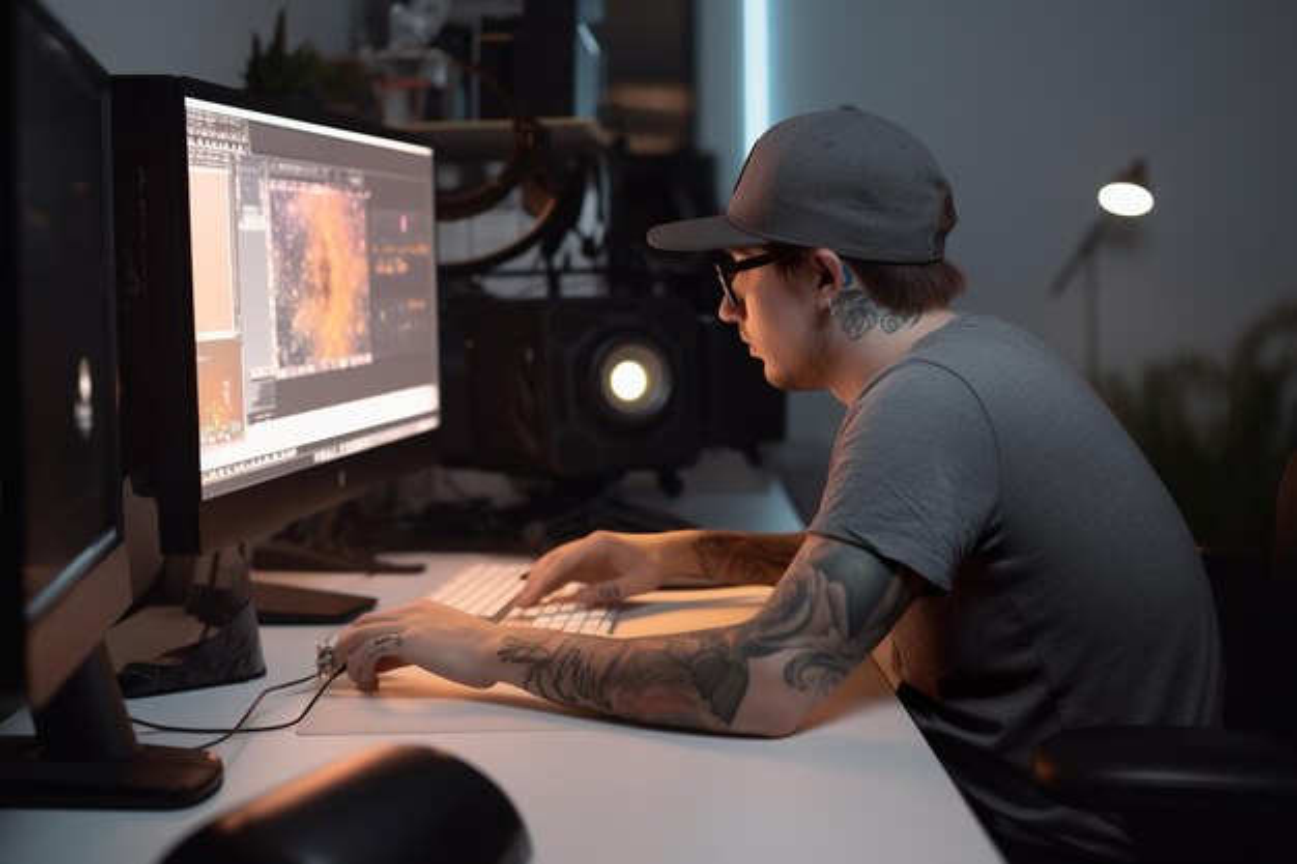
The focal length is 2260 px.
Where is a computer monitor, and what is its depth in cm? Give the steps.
Position in the image: (262, 336)
Opposite edges: (231, 678), (280, 100)
Span in pixels = sqrt((280 - 231)^2 + (678 - 100)^2) = 580 px
Actual span ≈ 50.7 cm
Depth = focal length * actual span / span in pixels = 2260 * 50.7 / 580 = 197.6 cm
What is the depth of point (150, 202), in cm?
181.0
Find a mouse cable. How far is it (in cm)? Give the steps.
Position in the image: (247, 715)
Opposite edges: (131, 722), (344, 670)
Span in pixels = sqrt((344 - 131)^2 + (722 - 670)^2) = 219 px
Actual span ≈ 17.1 cm
Depth = focal length * actual span / span in pixels = 2260 * 17.1 / 219 = 176.5 cm
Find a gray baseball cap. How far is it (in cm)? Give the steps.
Position in the image: (831, 193)
Opposite edges: (649, 231), (947, 183)
Span in pixels = sqrt((947 - 649)^2 + (231 - 183)^2) = 302 px
Actual span ≈ 25.4 cm
Depth = focal length * actual span / span in pixels = 2260 * 25.4 / 302 = 190.1 cm
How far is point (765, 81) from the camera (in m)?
3.389
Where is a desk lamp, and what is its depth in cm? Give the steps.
Position in the image: (1111, 214)
Opposite edges: (1086, 376), (1132, 162)
Span in pixels = sqrt((1132 - 1086)^2 + (376 - 162)^2) = 219 px
Actual span ≈ 30.8 cm
Depth = focal length * actual span / span in pixels = 2260 * 30.8 / 219 = 317.8 cm
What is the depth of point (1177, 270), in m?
3.363
